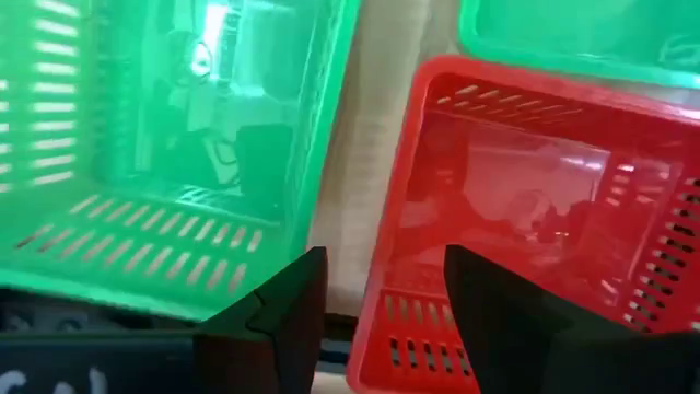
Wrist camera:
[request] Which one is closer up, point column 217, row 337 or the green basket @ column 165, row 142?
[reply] Point column 217, row 337.
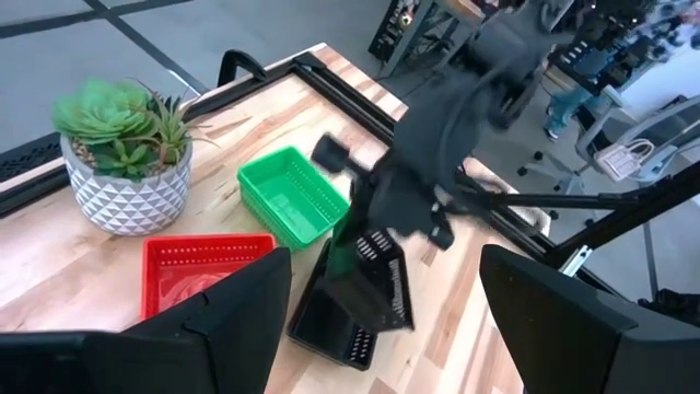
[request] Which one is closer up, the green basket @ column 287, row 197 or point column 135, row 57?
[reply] The green basket @ column 287, row 197.
